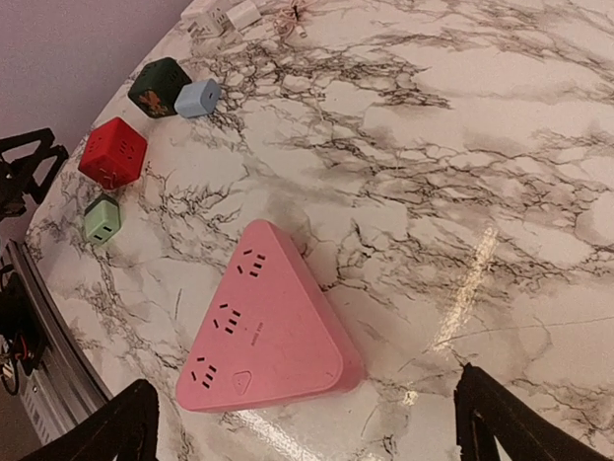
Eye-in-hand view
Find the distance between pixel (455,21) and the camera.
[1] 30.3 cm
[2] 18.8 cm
[1]

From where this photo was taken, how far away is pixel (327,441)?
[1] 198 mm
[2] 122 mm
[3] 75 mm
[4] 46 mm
[1]

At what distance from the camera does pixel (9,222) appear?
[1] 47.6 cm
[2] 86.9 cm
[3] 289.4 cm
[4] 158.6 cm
[1]

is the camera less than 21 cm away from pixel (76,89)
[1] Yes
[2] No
[2]

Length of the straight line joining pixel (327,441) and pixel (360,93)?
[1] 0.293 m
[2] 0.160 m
[1]

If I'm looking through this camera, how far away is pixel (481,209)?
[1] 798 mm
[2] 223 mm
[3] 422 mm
[2]

